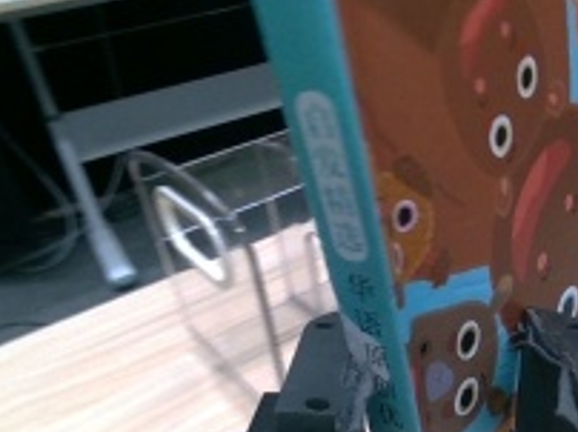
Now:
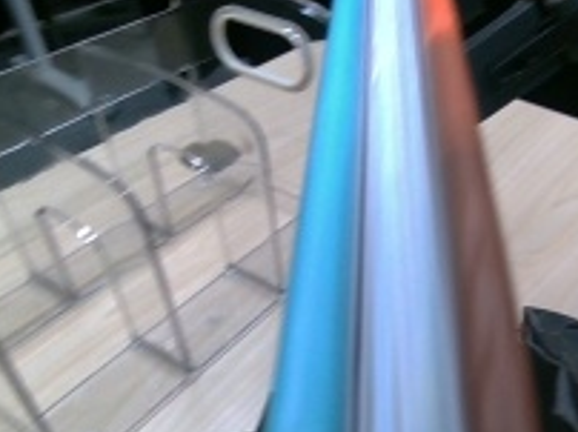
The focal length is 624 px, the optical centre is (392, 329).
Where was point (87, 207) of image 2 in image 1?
hidden
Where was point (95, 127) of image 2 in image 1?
hidden
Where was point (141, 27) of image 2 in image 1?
hidden
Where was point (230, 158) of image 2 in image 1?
hidden
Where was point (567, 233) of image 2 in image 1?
out of view
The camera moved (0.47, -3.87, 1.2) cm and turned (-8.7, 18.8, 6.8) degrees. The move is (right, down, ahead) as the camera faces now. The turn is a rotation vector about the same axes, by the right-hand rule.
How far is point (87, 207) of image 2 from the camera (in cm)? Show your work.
In image 1: hidden, so can't triangulate
Estimated depth ≈ 36.4 cm
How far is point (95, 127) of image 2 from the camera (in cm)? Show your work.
In image 1: hidden, so can't triangulate
Estimated depth ≈ 38.2 cm
